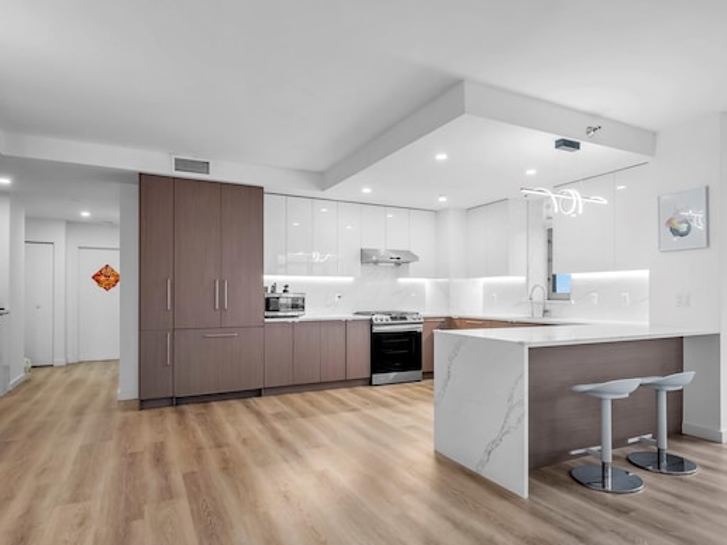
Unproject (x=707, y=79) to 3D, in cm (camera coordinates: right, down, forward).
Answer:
(233, -131, 304)

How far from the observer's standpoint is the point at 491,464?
9.30ft

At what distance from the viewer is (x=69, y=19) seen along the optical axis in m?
2.63

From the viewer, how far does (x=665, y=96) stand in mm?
3297

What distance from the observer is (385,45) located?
2760 mm

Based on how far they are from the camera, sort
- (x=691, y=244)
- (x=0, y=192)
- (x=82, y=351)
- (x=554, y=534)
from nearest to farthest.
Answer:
(x=554, y=534) < (x=691, y=244) < (x=0, y=192) < (x=82, y=351)

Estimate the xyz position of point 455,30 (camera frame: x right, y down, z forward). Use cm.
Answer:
(51, -134, 257)

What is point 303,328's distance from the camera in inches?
224

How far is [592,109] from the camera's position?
354 cm

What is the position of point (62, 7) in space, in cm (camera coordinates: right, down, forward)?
(-155, -137, 254)

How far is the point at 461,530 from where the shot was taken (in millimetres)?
2248

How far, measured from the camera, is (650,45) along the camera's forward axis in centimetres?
264

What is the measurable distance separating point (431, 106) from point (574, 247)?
2.64 metres

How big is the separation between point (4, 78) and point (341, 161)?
9.51 ft

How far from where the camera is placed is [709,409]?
359cm

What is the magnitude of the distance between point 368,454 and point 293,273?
3.13m

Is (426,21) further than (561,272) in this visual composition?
No

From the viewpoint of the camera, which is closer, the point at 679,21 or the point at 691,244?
the point at 679,21

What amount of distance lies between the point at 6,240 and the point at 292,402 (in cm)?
437

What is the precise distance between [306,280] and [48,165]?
3067mm

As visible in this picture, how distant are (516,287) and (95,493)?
5.12m

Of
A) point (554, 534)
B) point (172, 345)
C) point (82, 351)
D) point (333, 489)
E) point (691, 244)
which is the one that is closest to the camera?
point (554, 534)

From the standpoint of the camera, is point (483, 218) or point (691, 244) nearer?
point (691, 244)
